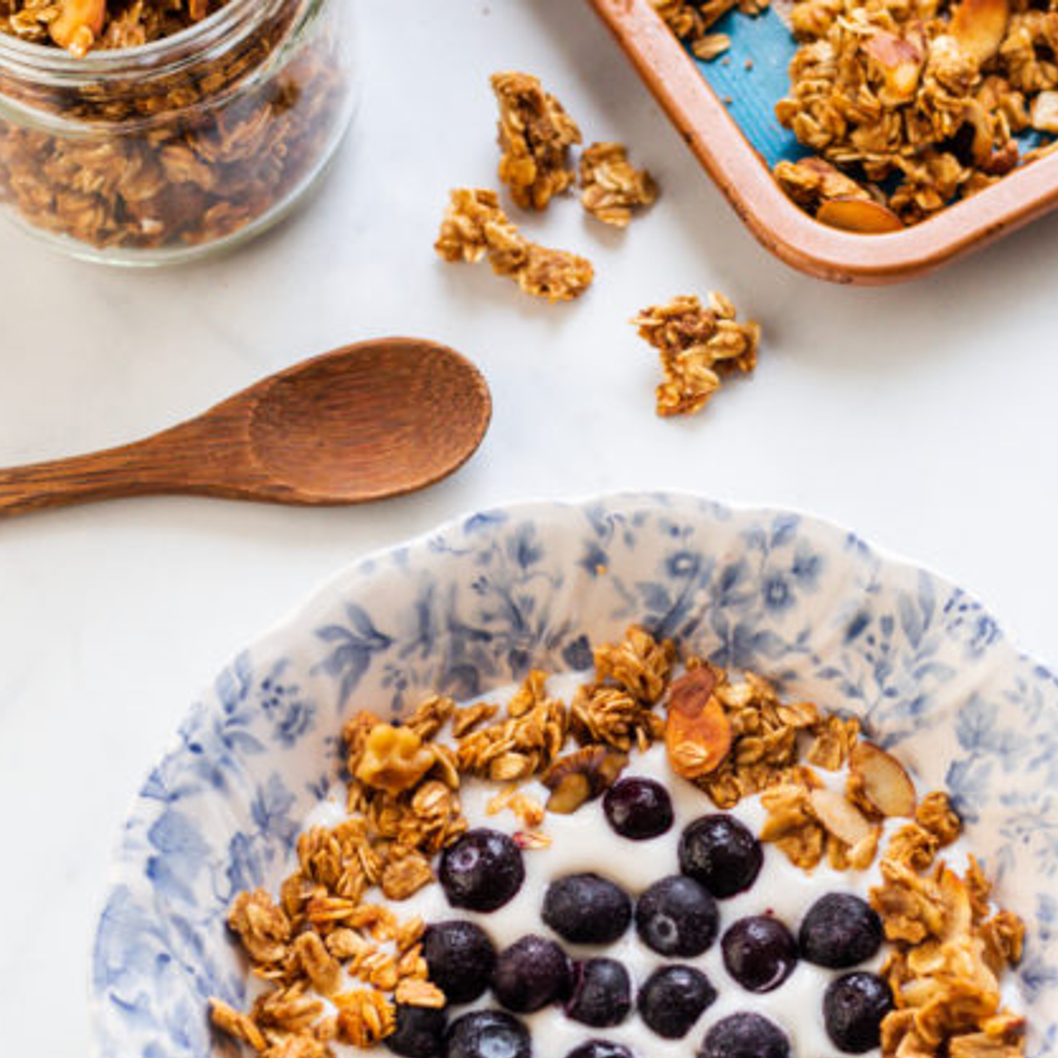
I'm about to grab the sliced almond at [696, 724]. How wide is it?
I'd estimate 9 mm.

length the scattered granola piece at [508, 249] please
26 mm, roughly.

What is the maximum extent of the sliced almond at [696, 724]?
17 mm.

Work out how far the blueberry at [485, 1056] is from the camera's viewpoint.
Close to 437 mm.

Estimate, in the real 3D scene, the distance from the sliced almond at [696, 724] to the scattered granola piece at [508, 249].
~89 mm

